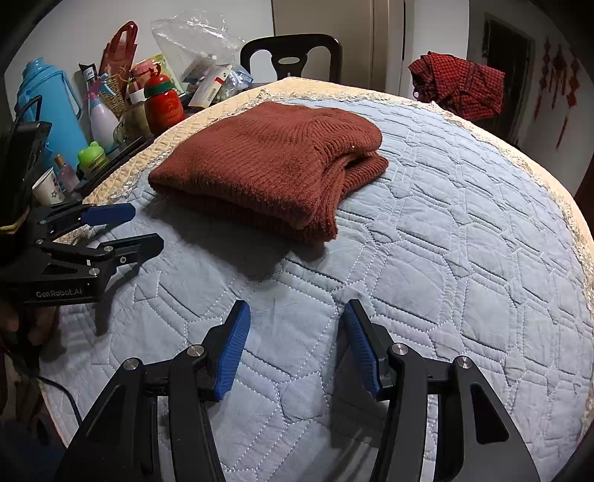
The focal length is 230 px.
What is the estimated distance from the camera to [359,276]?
0.434 ft

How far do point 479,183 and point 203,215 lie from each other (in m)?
0.293

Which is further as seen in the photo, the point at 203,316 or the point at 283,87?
the point at 283,87

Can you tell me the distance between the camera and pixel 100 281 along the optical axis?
0.093 m

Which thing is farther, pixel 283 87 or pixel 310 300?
pixel 283 87

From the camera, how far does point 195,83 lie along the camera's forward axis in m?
0.445

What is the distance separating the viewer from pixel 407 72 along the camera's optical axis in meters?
0.984

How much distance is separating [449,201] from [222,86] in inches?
21.16

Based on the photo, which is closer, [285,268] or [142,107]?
[285,268]

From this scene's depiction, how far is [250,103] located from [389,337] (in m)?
0.437

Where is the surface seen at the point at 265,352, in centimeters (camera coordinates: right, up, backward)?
(-1.5, -5.2, -10.7)

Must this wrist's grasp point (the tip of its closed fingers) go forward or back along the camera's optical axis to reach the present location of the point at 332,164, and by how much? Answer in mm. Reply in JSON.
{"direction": "forward", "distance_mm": 21}

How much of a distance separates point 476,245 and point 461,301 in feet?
0.198

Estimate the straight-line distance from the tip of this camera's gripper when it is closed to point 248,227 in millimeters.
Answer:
70

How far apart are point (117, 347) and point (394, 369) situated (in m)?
0.157

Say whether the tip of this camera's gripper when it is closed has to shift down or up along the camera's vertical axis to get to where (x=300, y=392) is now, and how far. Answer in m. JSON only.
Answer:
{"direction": "down", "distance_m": 0.031}

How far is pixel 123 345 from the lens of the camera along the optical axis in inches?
4.15

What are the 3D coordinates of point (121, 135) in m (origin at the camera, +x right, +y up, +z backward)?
(-0.386, 0.254, -0.349)

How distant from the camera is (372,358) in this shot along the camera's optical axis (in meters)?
0.073

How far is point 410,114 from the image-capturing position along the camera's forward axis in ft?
1.061

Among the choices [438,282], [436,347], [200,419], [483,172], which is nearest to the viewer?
[200,419]

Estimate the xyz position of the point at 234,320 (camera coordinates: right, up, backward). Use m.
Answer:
(-0.028, -0.032, -0.098)

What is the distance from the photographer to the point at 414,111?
344 millimetres

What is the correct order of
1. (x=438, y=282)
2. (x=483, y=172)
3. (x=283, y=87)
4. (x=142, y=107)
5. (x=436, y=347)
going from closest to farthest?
(x=436, y=347)
(x=438, y=282)
(x=483, y=172)
(x=142, y=107)
(x=283, y=87)

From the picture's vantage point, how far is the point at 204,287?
132mm

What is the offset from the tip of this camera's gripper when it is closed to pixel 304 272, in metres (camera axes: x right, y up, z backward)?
(0.004, 0.023, -0.007)

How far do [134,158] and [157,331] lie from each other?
32.8cm
